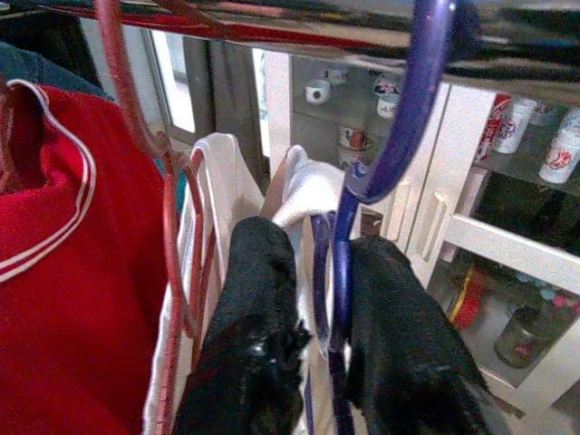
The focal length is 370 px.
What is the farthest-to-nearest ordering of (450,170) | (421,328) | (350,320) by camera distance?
(450,170), (350,320), (421,328)

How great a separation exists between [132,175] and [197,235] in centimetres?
14.0

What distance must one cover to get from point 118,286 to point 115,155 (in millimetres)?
102

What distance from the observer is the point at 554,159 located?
556mm

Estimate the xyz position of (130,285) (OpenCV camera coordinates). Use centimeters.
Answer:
(-12.1, 5.4, 28.3)

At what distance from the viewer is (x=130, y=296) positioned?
27.9cm

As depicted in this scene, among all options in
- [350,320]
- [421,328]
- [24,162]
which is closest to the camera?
[421,328]

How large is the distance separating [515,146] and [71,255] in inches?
24.63

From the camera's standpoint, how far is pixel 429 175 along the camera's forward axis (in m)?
0.629

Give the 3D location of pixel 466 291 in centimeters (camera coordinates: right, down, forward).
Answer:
(38.2, 16.5, 79.4)

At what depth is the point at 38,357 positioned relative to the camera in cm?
19.7

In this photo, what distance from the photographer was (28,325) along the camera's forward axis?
192 millimetres

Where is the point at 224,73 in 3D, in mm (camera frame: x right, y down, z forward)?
(-197, -428, 1117)

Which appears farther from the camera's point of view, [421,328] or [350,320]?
[350,320]

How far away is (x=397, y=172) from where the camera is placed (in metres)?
0.063

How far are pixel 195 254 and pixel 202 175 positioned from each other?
2.04 inches

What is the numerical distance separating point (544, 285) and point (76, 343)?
2.476 feet

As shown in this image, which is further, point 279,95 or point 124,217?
point 279,95

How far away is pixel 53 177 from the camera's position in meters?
0.221

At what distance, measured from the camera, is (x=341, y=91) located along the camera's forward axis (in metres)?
0.818

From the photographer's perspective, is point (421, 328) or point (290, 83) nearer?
point (421, 328)

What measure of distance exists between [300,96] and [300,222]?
695 millimetres

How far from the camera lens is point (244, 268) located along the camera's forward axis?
0.077 metres
